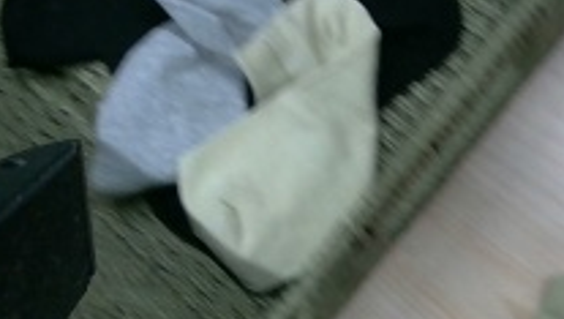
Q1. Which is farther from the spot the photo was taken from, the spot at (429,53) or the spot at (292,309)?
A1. the spot at (429,53)

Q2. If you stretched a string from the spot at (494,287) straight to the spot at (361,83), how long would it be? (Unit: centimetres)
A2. 11.1 centimeters

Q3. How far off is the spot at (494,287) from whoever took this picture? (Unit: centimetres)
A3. 26.6 centimeters

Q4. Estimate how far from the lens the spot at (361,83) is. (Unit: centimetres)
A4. 27.5 centimeters

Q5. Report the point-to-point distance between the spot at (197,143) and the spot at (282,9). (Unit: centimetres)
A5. 8.2 centimeters

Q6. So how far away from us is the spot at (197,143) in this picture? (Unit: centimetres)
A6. 28.7 centimeters

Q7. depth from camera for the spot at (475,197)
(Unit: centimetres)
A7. 27.5 centimeters

